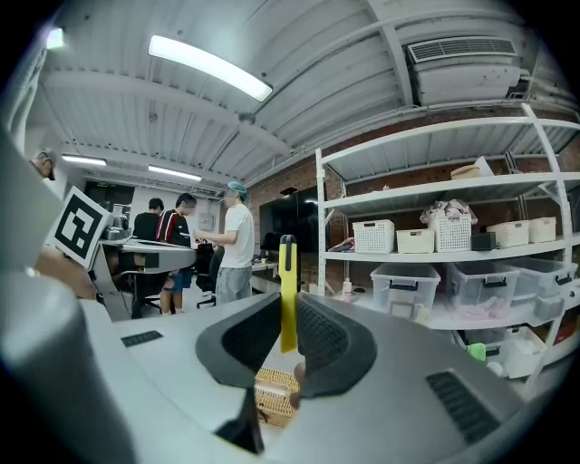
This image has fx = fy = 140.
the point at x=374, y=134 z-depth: 55 inches
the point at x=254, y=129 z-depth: 71 inches
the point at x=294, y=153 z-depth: 88 inches
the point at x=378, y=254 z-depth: 32 inches
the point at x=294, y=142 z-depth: 91 inches
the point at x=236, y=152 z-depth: 101 inches
